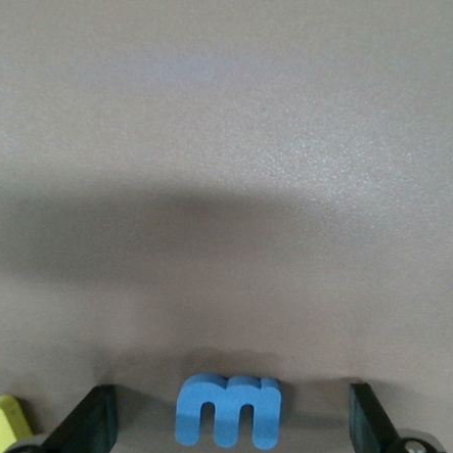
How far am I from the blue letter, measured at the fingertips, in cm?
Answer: Looks like 3.2 centimetres.
